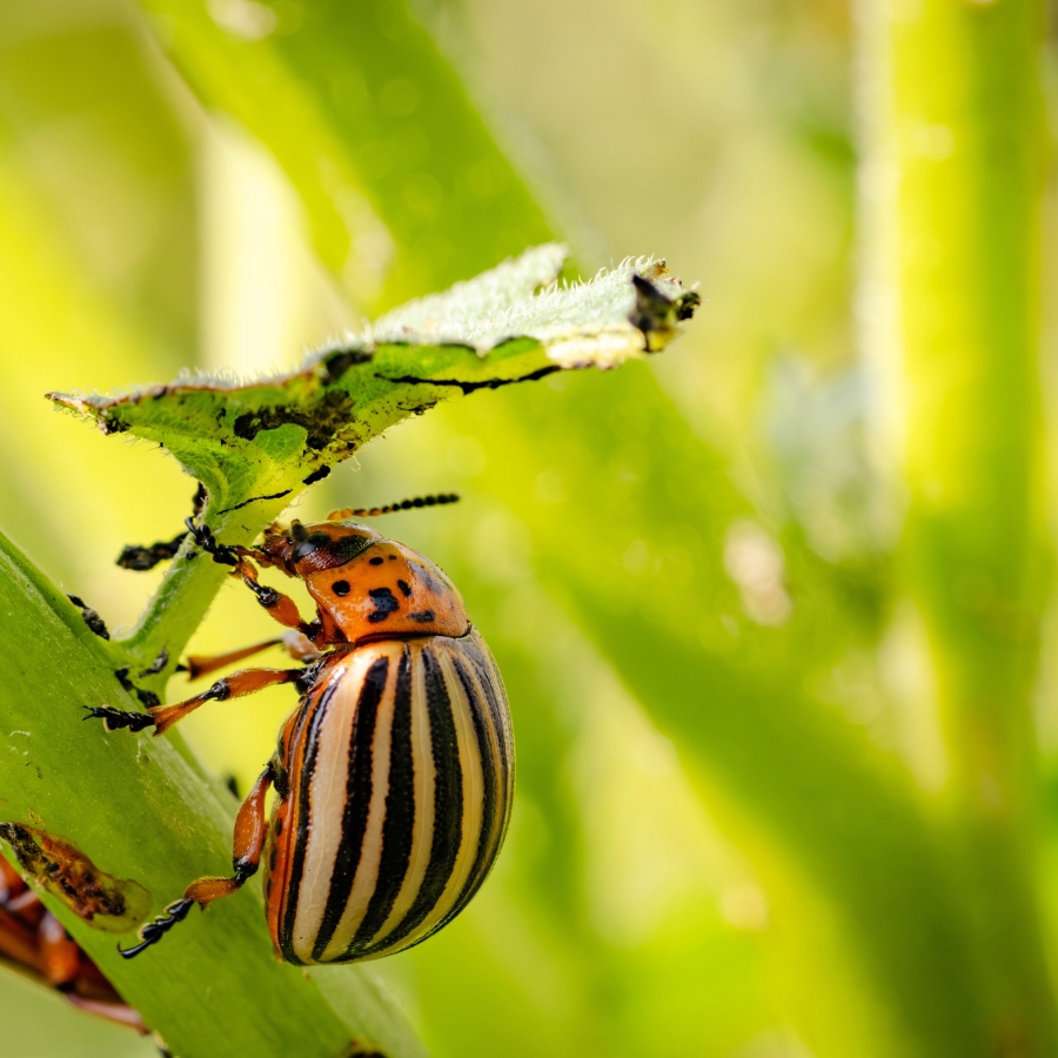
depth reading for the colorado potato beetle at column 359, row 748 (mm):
48
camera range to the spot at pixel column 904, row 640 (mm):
51
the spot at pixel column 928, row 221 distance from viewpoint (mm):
48
